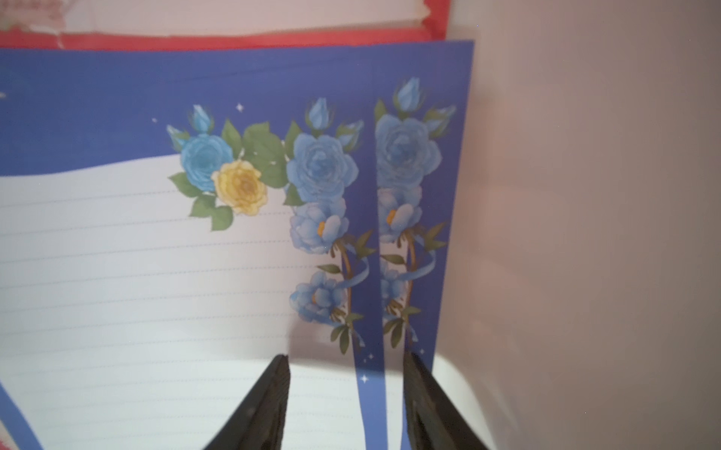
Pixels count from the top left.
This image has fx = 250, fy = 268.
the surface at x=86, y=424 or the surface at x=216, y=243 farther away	the surface at x=86, y=424
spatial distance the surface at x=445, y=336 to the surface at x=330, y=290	2.0 inches
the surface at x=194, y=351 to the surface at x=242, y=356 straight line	0.8 inches
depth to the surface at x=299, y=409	4.6 inches
